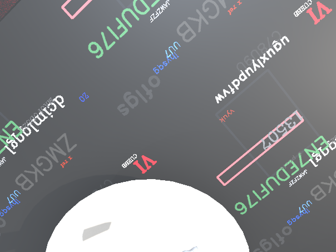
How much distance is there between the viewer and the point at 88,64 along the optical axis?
6.57 inches

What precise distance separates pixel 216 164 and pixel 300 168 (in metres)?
0.065

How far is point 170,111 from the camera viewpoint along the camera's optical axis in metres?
0.175

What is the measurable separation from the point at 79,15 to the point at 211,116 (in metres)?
0.112

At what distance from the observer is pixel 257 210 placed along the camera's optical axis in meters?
0.193

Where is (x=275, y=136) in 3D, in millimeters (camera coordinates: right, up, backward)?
(79, -8, -182)

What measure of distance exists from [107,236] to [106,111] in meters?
0.096

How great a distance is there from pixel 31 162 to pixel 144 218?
9.3cm

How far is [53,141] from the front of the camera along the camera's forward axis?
0.579 ft

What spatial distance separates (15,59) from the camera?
0.540ft

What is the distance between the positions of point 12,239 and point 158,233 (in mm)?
115

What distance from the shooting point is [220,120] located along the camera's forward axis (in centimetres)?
17.8

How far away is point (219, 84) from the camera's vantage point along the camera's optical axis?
0.567 feet

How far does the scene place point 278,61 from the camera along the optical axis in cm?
17.1

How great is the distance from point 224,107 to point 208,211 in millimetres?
75

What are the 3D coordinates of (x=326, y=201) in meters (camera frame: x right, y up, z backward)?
(0.126, -0.060, -0.194)

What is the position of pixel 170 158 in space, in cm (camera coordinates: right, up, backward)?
(0.2, -2.4, -18.2)

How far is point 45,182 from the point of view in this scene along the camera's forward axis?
0.182 m
